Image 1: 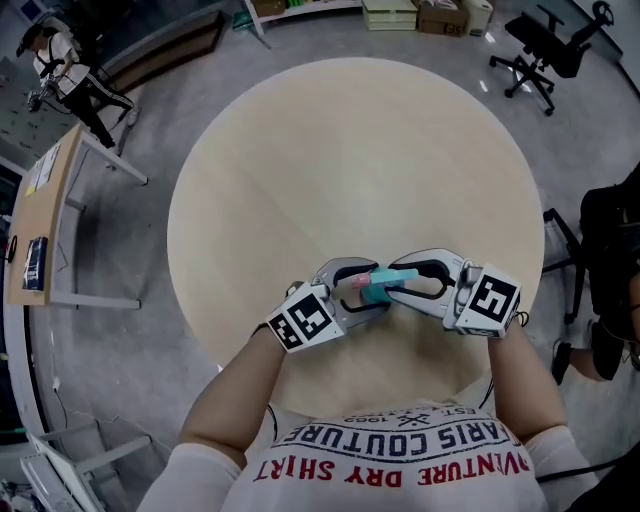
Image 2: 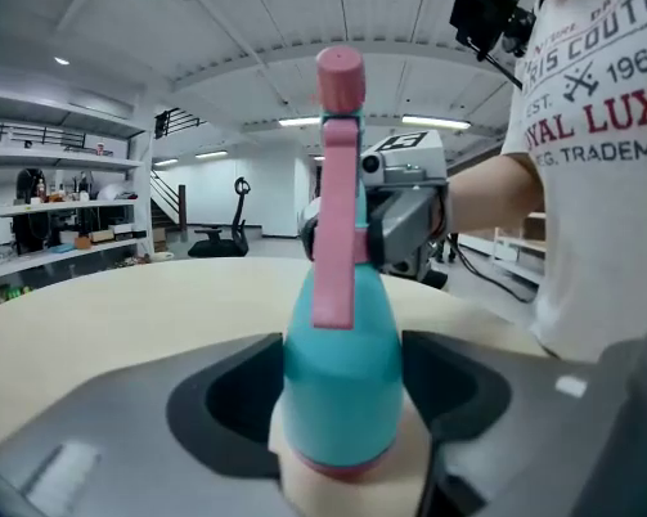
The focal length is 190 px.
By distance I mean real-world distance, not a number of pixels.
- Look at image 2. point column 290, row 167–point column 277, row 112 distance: 1.7 metres.
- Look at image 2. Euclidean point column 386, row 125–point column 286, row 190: 3.0 metres.
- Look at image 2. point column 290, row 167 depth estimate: 4.8 metres.
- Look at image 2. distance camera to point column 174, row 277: 0.4 metres.
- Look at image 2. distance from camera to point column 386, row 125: 3.2 metres.
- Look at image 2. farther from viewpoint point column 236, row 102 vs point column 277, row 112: Point column 277, row 112.
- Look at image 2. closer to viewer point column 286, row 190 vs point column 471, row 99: Point column 471, row 99.
